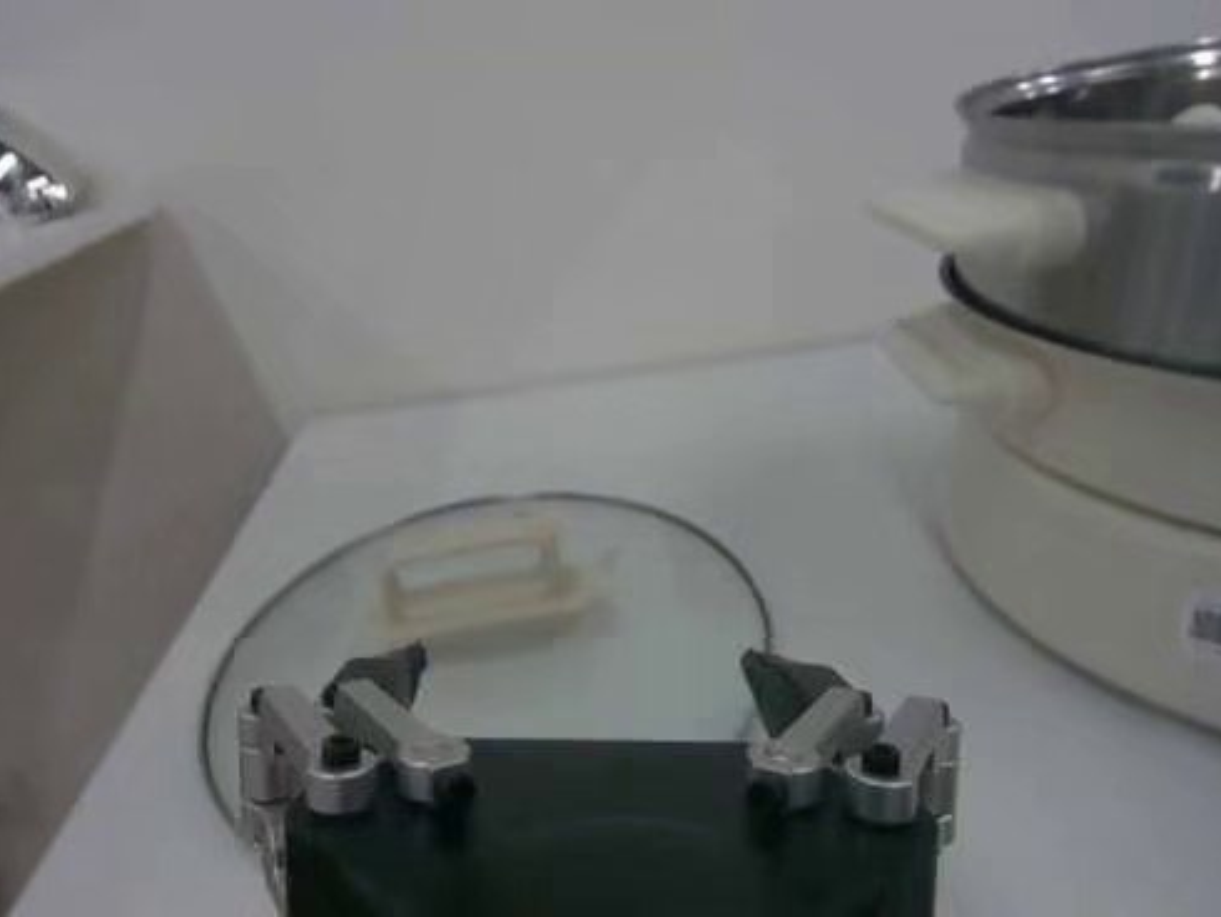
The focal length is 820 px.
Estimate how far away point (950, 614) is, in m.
0.39
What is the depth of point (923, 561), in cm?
42.7
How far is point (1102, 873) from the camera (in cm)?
27.4
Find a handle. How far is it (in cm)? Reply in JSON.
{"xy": [992, 220], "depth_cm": 27.6}
